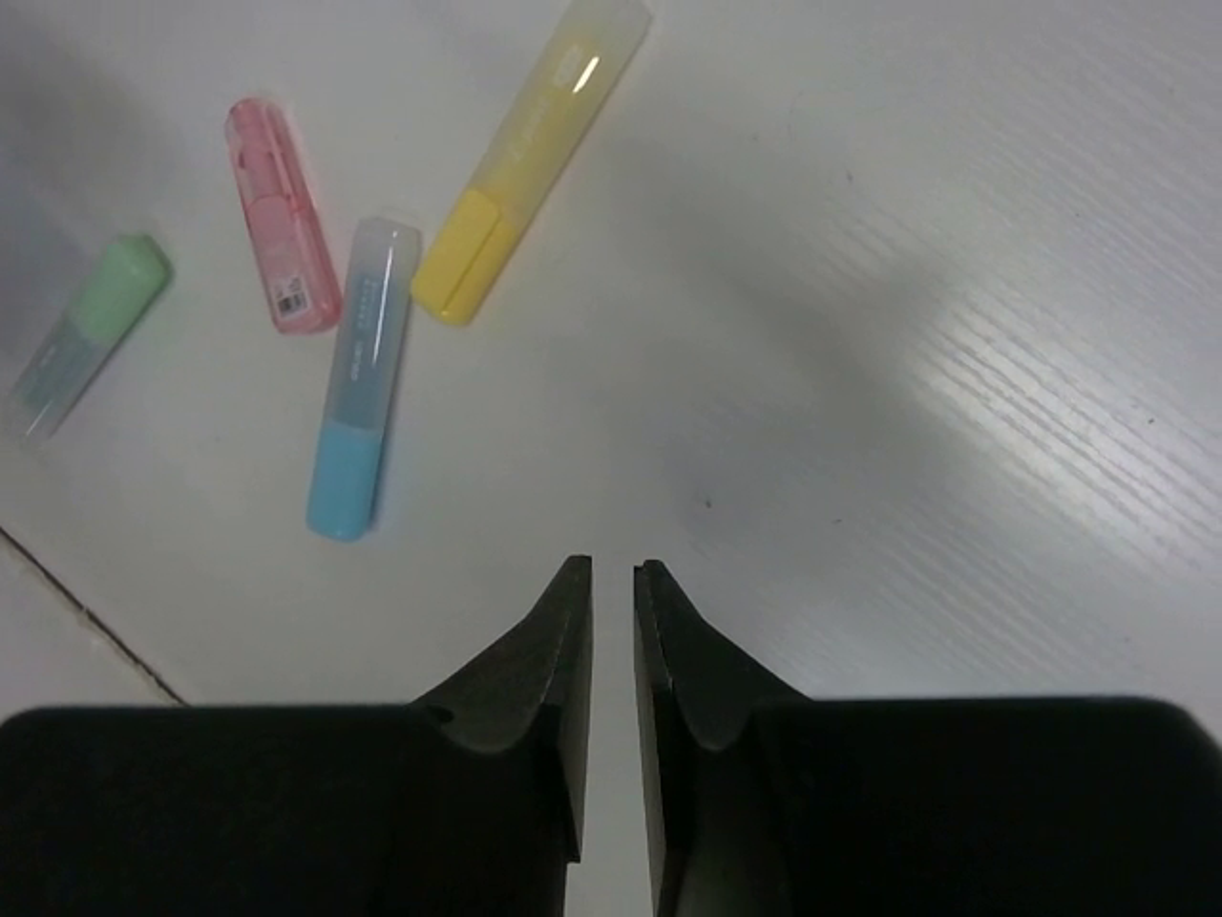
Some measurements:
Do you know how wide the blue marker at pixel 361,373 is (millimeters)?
approx. 24mm

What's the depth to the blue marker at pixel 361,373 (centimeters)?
approx. 26.7cm

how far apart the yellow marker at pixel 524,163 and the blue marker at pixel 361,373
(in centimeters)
approx. 9.3cm

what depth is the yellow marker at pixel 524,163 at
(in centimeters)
approx. 23.5cm

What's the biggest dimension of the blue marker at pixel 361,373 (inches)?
approx. 4.6in

